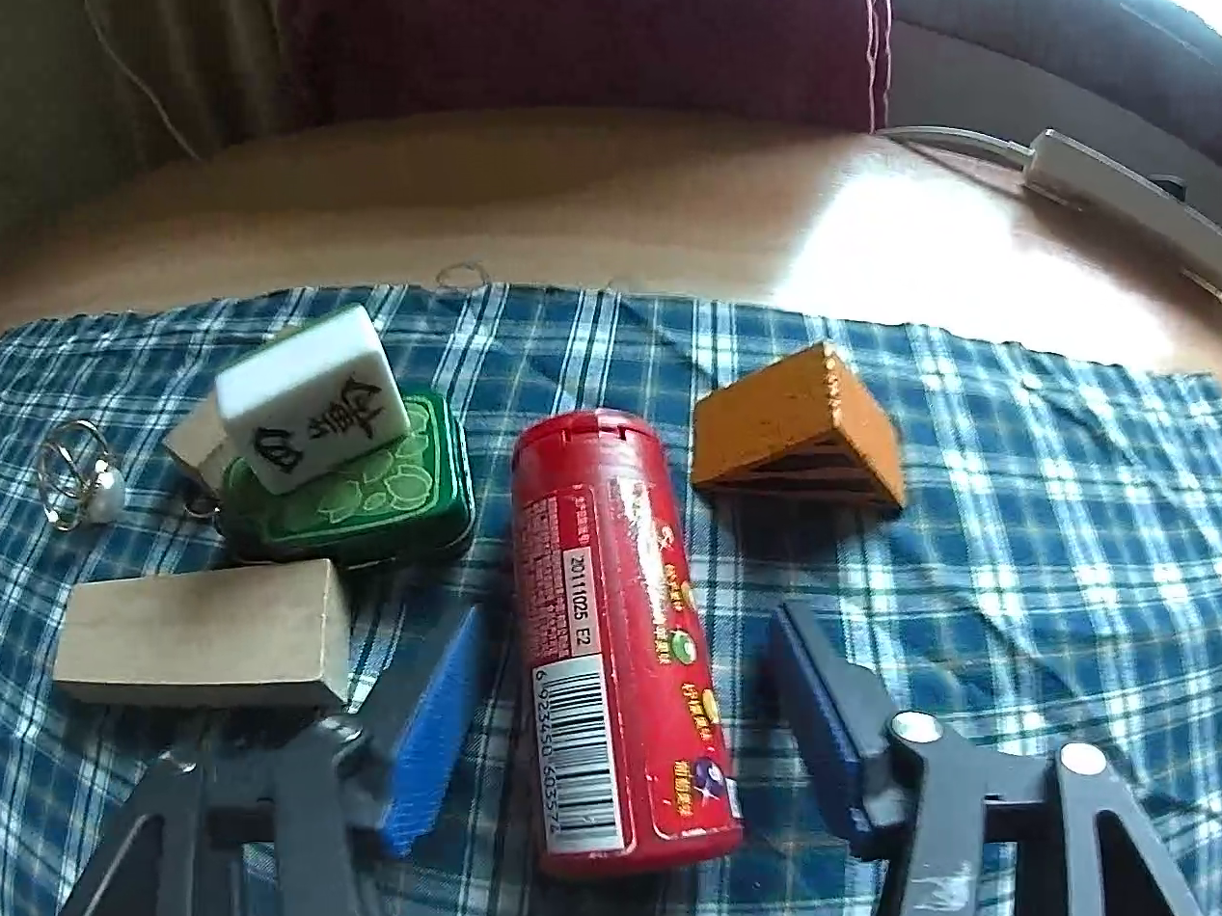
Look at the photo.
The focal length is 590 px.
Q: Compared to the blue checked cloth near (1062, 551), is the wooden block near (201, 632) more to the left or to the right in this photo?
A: left
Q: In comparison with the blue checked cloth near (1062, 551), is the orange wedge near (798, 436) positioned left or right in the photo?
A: left
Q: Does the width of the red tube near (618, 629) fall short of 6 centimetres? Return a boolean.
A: true
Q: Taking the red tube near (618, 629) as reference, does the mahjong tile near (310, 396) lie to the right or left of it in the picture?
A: left
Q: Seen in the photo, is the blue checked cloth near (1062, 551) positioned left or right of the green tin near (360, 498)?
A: right
